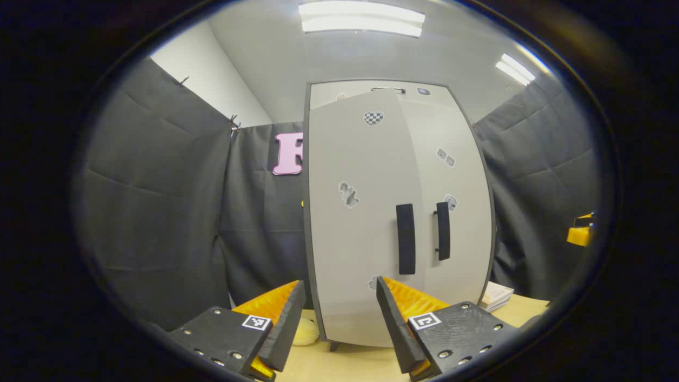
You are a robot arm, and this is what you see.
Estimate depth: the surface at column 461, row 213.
around 390 mm
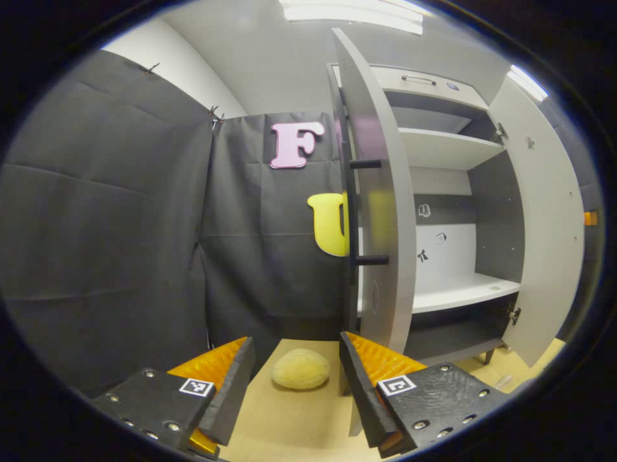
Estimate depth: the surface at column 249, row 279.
around 881 mm
